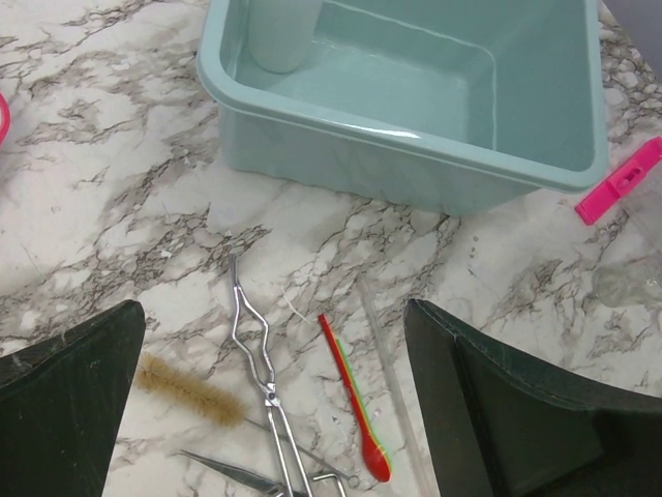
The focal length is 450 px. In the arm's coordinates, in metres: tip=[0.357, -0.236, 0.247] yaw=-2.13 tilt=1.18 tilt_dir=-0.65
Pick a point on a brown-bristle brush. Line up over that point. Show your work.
Brown-bristle brush: pixel (184, 385)
Spot straight below the gripper: (223, 359)
Error right in the picture ~ -0.029 m
Error up in the picture ~ -0.021 m
Picture right, in the arm's axes = (cos(yaw), sin(yaw)) = (cos(-2.13), sin(-2.13)) = (-0.531, -0.848)
Picture up, in the arm's axes = (-sin(yaw), cos(yaw)) = (0.848, -0.531)
Move = error right * picture right + error up * picture up = -0.029 * (-0.531, -0.848) + (-0.021) * (0.848, -0.531) = (-0.002, 0.036) m
New position = tip + move = (0.357, -0.236) + (-0.002, 0.036) = (0.355, -0.200) m
Distance to move = sqrt((-0.002)**2 + 0.036**2) = 0.036 m
Lined up before the move (within 0.02 m)? 0.036 >= 0.02, so no
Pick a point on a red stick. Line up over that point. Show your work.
Red stick: pixel (354, 399)
Spot straight below the gripper: (223, 359)
Error right in the picture ~ 0.110 m
Error up in the picture ~ -0.032 m
Picture right, in the arm's axes = (cos(yaw), sin(yaw)) = (cos(-2.13), sin(-2.13)) = (-0.531, -0.848)
Picture up, in the arm's axes = (-sin(yaw), cos(yaw)) = (0.848, -0.531)
Move = error right * picture right + error up * picture up = 0.110 * (-0.531, -0.848) + (-0.032) * (0.848, -0.531) = (-0.086, -0.076) m
New position = tip + move = (0.357, -0.236) + (-0.086, -0.076) = (0.271, -0.312) m
Distance to move = sqrt((-0.086)**2 + (-0.076)**2) = 0.115 m
Lined up before the move (within 0.02 m)? 0.115 >= 0.02, so no
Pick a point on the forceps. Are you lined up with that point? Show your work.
Forceps: pixel (254, 341)
Spot straight below the gripper: (223, 359)
Error right in the picture ~ 0.025 m
Error up in the picture ~ 0.015 m
Picture right, in the arm's axes = (cos(yaw), sin(yaw)) = (cos(-2.13), sin(-2.13)) = (-0.531, -0.848)
Picture up, in the arm's axes = (-sin(yaw), cos(yaw)) = (0.848, -0.531)
Move = error right * picture right + error up * picture up = 0.025 * (-0.531, -0.848) + 0.015 * (0.848, -0.531) = (-0.001, -0.029) m
New position = tip + move = (0.357, -0.236) + (-0.001, -0.029) = (0.356, -0.265) m
Distance to move = sqrt((-0.001)**2 + (-0.029)**2) = 0.029 m
Lined up (within 0.02 m)? 0.029 >= 0.02, so no
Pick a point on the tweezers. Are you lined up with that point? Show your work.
Tweezers: pixel (233, 472)
Spot straight below the gripper: (223, 359)
Error right in the picture ~ 0.010 m
Error up in the picture ~ -0.084 m
Picture right, in the arm's axes = (cos(yaw), sin(yaw)) = (cos(-2.13), sin(-2.13)) = (-0.531, -0.848)
Picture up, in the arm's axes = (-sin(yaw), cos(yaw)) = (0.848, -0.531)
Move = error right * picture right + error up * picture up = 0.010 * (-0.531, -0.848) + (-0.084) * (0.848, -0.531) = (-0.077, 0.036) m
New position = tip + move = (0.357, -0.236) + (-0.077, 0.036) = (0.280, -0.200) m
Distance to move = sqrt((-0.077)**2 + 0.036**2) = 0.085 m
Lined up (within 0.02 m)? 0.085 >= 0.02, so no
